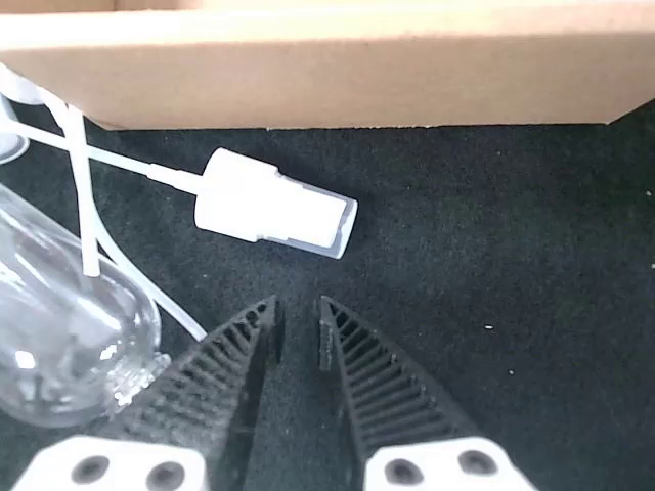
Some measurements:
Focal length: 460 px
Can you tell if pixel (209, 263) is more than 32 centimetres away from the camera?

Nope

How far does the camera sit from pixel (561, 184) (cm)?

Approx. 16.1 centimetres

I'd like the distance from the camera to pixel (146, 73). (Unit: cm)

Approx. 12.8 centimetres

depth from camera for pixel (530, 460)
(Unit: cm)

Approx. 15.4 centimetres

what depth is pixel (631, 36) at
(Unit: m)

Approx. 0.108 metres

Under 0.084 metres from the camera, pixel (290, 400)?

Nope

